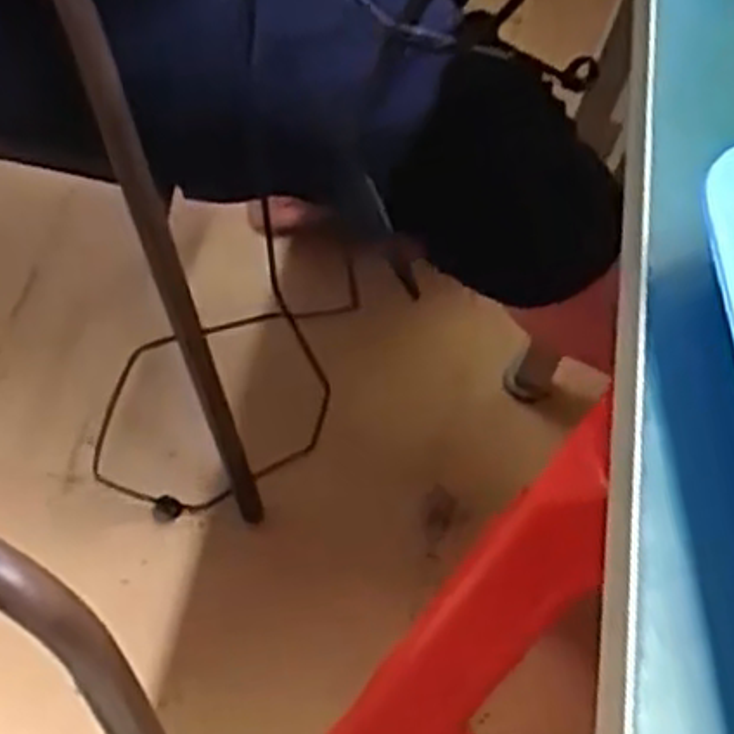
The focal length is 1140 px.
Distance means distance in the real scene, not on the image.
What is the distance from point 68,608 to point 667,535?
0.235 m

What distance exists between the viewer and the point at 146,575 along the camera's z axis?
107.4cm

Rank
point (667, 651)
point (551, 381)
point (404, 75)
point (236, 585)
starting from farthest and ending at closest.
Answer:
point (551, 381) → point (236, 585) → point (404, 75) → point (667, 651)

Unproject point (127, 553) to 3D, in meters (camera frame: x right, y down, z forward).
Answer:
(-0.235, 0.182, 1.093)

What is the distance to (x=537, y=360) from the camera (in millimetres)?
1338

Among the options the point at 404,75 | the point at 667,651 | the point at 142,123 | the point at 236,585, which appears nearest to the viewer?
the point at 667,651

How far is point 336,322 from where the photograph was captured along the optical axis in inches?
55.04

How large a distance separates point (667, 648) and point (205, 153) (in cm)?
67.9

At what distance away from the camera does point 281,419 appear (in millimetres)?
1119

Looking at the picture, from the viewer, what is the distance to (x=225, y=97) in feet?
2.794

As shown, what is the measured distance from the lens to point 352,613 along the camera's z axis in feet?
3.400

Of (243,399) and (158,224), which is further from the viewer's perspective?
(243,399)

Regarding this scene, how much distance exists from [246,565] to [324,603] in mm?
97

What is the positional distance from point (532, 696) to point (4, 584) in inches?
19.19

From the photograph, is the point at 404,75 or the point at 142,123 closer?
the point at 404,75

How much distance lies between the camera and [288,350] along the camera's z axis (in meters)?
1.071

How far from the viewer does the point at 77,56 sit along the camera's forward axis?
0.798 metres

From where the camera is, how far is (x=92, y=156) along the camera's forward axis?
2.911 ft

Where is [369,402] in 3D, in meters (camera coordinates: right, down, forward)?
(0.002, 0.046, 1.450)

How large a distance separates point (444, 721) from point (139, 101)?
0.514 m

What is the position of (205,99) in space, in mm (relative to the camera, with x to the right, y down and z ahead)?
(-120, -195, 857)

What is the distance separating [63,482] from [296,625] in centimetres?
29.2

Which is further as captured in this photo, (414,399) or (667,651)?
(414,399)
